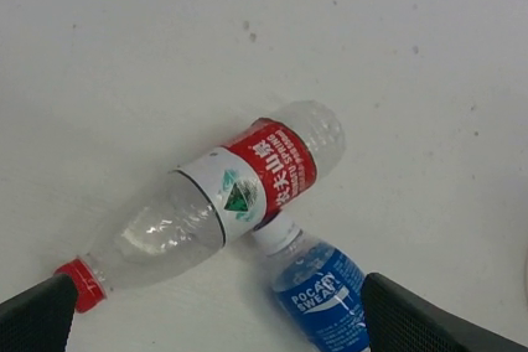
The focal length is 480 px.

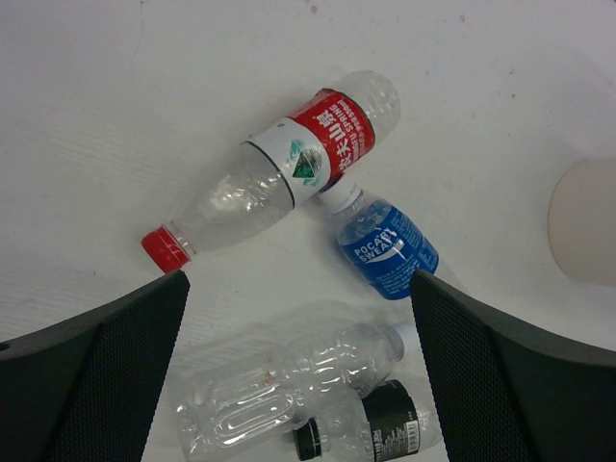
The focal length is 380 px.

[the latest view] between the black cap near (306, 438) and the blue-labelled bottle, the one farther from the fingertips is the black cap.
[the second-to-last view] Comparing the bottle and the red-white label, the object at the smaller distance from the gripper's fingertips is the bottle.
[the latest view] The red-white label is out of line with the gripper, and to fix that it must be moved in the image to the left.
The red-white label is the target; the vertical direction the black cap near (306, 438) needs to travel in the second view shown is up.
